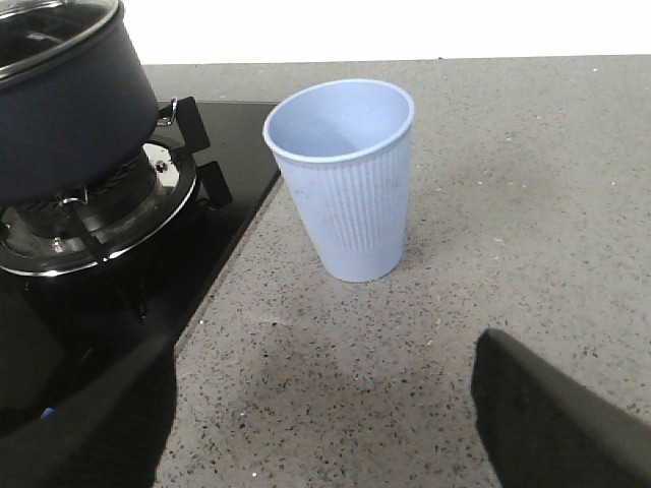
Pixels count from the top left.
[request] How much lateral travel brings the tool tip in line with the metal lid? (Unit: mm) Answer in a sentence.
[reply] For the fingers to line up with the metal lid, the hand should shift 227 mm left.
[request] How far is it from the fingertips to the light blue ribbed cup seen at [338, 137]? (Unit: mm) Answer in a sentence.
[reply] From the end effector fingertips to the light blue ribbed cup it is 212 mm.
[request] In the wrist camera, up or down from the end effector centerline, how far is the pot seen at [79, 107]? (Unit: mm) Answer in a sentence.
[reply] The up/down offset of the pot from the tool axis, in the tool frame, is 34 mm up.
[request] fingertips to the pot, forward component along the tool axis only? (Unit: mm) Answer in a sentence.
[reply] In the gripper's forward direction, the gap from the tips to the pot measures 227 mm.
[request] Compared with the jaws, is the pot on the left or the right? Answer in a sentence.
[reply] Aligning the TCP with the pot requires a shift to the left.
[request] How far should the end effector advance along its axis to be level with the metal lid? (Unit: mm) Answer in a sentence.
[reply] The forward offset of the metal lid from the gripper's fingertips along the approach axis is 337 mm.
